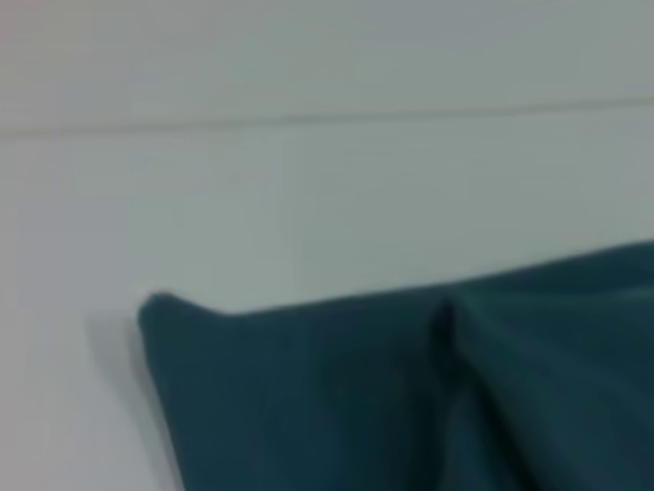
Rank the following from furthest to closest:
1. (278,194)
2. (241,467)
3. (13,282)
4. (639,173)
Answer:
(639,173)
(278,194)
(13,282)
(241,467)

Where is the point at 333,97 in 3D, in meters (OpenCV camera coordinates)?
(0.002, -0.050, 0.364)

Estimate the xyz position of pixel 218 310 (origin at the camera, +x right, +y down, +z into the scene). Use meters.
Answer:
(-0.029, 0.017, 0.283)

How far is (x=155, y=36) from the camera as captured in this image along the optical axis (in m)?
0.372

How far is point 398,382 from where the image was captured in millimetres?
265

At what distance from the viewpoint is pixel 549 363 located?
24.6 centimetres

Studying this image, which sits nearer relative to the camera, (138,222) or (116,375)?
(116,375)

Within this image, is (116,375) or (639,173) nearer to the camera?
(116,375)

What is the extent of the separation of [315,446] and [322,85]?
0.518 ft

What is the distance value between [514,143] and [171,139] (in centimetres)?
11.5

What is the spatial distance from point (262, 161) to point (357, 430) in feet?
0.361

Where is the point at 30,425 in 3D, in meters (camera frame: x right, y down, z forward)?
(-0.068, 0.041, 0.247)

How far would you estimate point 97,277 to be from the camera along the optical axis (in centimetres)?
28.5

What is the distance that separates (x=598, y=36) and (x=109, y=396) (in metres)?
0.261

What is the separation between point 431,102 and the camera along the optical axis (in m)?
0.372

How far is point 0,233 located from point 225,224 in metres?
0.061

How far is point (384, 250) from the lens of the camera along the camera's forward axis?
0.311 meters

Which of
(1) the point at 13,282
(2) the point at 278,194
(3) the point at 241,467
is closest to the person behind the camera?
(3) the point at 241,467

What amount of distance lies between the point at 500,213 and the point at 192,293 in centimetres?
10.4

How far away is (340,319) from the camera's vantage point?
0.280 m

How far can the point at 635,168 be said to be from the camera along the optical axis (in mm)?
364

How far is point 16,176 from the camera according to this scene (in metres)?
0.308
